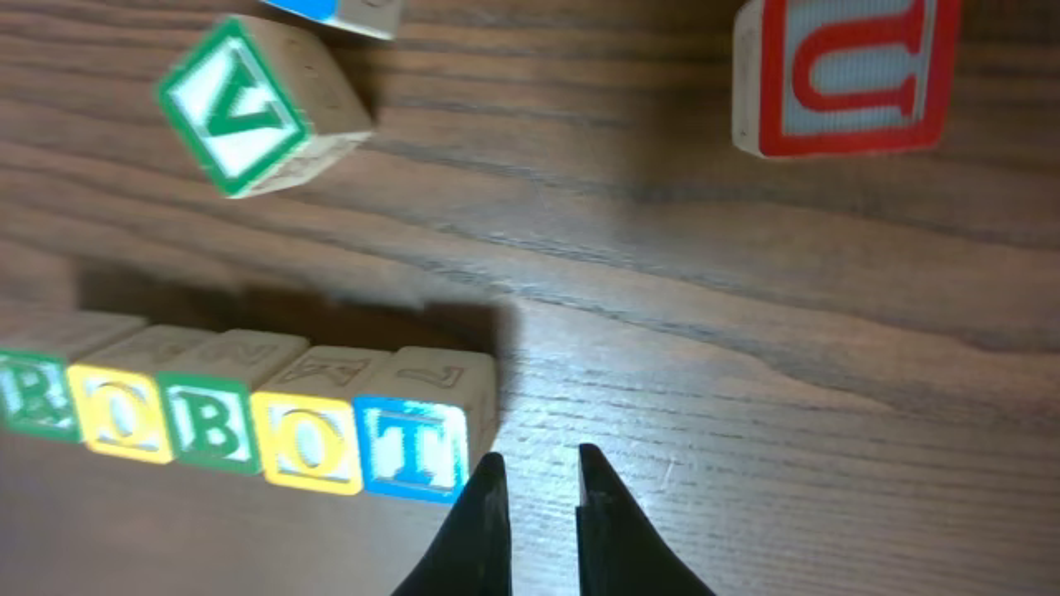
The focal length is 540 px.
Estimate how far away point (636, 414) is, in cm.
15.5
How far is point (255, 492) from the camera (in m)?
0.197
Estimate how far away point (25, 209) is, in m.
0.176
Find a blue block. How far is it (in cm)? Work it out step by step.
Pixel: (409, 431)
Edge pixels: (359, 443), (468, 456)
Size in the image = sqrt((468 - 359)^2 + (456 - 443)^2) = 110 px
True size: about 2.9 cm
Depth = focal length * true size / size in the image = 540 * 2.9 / 110 = 14.2 cm
